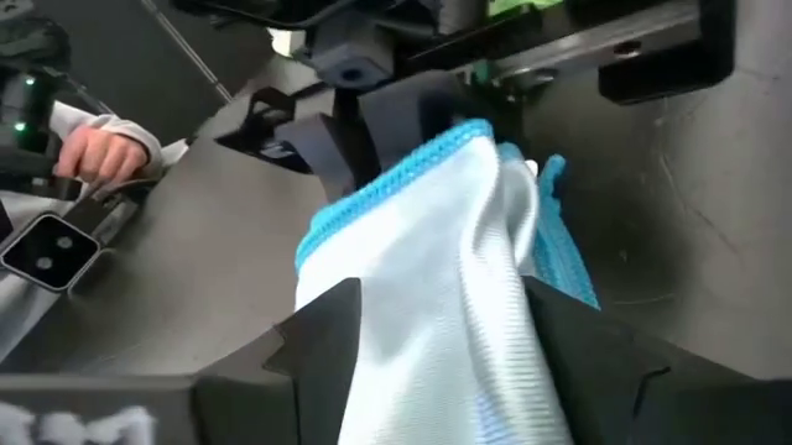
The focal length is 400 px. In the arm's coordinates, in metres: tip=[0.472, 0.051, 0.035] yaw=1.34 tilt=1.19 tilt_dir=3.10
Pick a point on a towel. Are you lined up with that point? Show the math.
Towel: at (432, 297)
Going straight down, the gripper lands at: (480, 355)
Offset right in the image ≈ 0.001 m
Offset up in the image ≈ -0.006 m (measured in the arm's xy plane; from this camera angle, the point appears above the landing spot)
Image right, in the arm's axes = (cos(yaw), sin(yaw)) = (cos(1.34), sin(1.34)) = (0.229, 0.973)
Image up, in the arm's axes = (-sin(yaw), cos(yaw)) = (-0.973, 0.229)
Move = offset right * image right + offset up * image up = 0.001 * (0.229, 0.973) + (-0.006) * (-0.973, 0.229) = (0.006, 0.000) m
New position = tip + move = (0.472, 0.051) + (0.006, 0.000) = (0.478, 0.051) m
Distance to move = sqrt(0.006^2 + 0.000^2) = 0.006 m
Lined up (within 0.02 m)? 0.006 < 0.02, so yes
